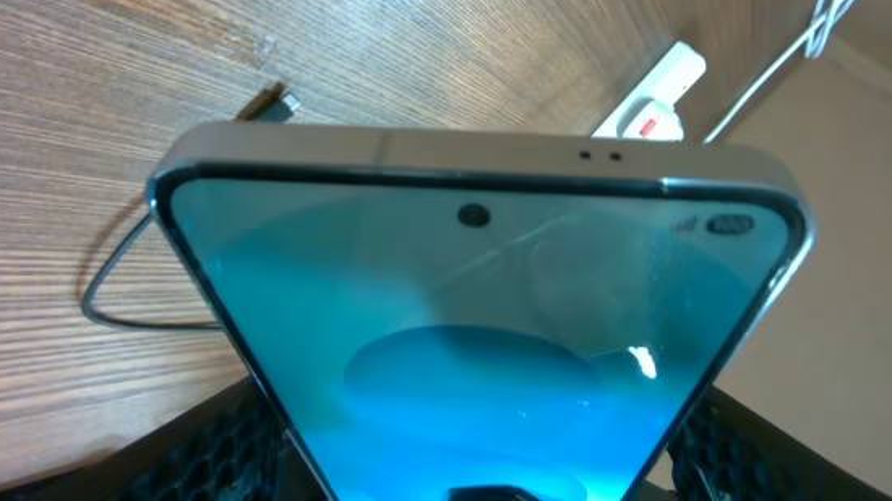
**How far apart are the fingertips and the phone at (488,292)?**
3.9 cm

